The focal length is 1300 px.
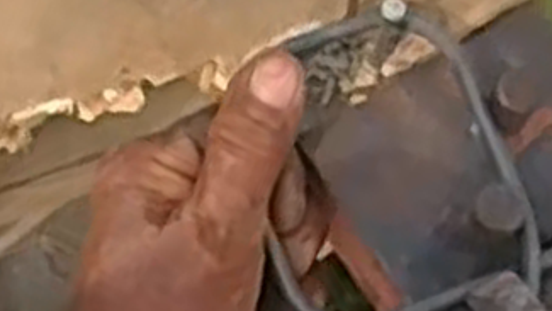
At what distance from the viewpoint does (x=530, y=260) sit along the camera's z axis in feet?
1.35

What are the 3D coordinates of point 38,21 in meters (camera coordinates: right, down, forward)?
(-0.082, -0.046, 0.441)

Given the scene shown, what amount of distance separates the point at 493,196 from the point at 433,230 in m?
0.03

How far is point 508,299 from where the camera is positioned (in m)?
0.38

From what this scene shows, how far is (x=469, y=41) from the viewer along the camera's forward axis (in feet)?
1.47

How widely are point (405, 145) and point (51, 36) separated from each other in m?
0.13

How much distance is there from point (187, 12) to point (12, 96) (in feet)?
0.22

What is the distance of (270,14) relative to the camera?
446mm

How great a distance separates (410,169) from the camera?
437mm

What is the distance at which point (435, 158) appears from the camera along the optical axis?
440 millimetres

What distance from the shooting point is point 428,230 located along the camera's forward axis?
430 mm

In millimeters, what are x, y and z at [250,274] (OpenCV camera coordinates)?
(-8, 37, 402)

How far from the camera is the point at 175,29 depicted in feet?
1.45

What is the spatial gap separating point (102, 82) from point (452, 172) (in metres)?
0.12

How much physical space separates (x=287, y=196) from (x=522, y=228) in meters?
0.07

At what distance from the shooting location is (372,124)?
17.36 inches

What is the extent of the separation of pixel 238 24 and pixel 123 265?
98mm

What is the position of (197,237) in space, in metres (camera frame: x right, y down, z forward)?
(-0.024, 0.025, 0.393)
